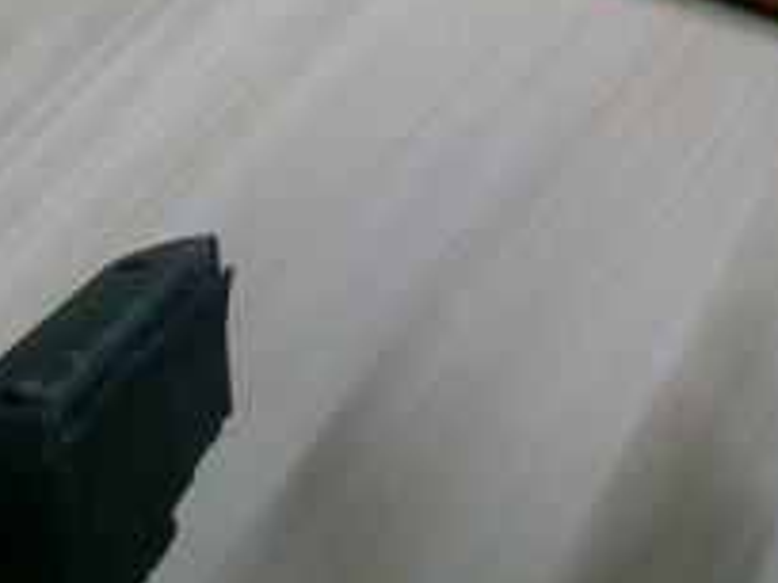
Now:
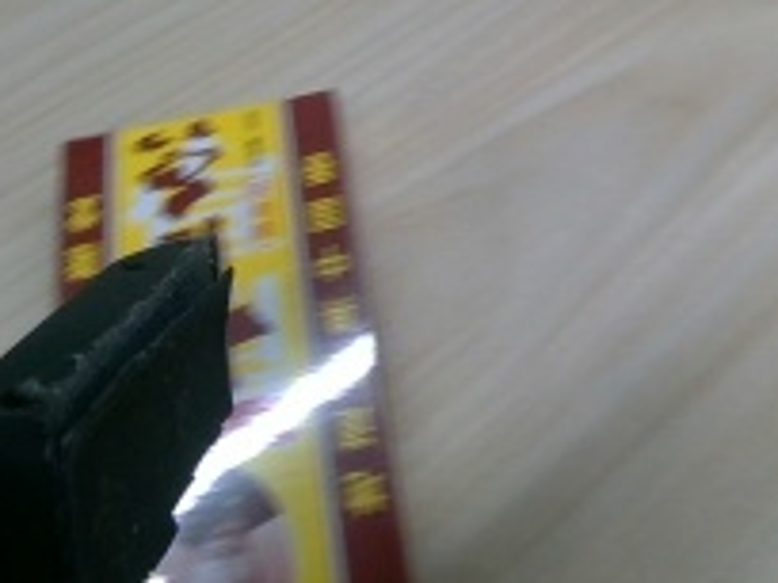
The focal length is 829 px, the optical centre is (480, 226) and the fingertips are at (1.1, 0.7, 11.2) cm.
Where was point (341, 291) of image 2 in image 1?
out of view
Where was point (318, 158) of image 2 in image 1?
out of view
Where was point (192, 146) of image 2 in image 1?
out of view
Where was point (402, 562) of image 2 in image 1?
out of view
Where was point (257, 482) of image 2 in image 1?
out of view
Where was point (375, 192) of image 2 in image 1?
out of view
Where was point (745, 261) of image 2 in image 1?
[50, 224]
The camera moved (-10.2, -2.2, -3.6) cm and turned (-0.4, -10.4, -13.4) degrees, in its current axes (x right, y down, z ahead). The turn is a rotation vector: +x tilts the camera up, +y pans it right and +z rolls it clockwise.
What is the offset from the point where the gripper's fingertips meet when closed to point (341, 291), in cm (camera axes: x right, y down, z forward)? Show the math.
Same point in image 1: out of view, so can't triangulate
Depth by eye ≈ 15.6 cm
Right of the camera = (x - centre x) · depth / focal length = (341 - 480) · 15.6 / 829 = -2.6 cm
Down from the camera = (y - centre y) · depth / focal length = (291 - 226) · 15.6 / 829 = 1.2 cm
From the fingertips = (right, down, depth) - fingertips = (-2.6, 1.2, 15.6) - (1.1, 0.7, 11.2) = (-3.7, 0.5, 4.4) cm
Between the fingers? no
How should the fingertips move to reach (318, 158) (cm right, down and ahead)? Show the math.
Same point in image 1: out of view, so can't triangulate
Depth by eye ≈ 17.0 cm
Right of the camera = (x - centre x) · depth / focal length = (318 - 480) · 17.0 / 829 = -3.3 cm
Down from the camera = (y - centre y) · depth / focal length = (158 - 226) · 17.0 / 829 = -1.4 cm
From the fingertips = (right, down, depth) - fingertips = (-3.3, -1.4, 17.0) - (1.1, 0.7, 11.2) = (-4.4, -2.1, 5.8) cm
Between the fingers? no
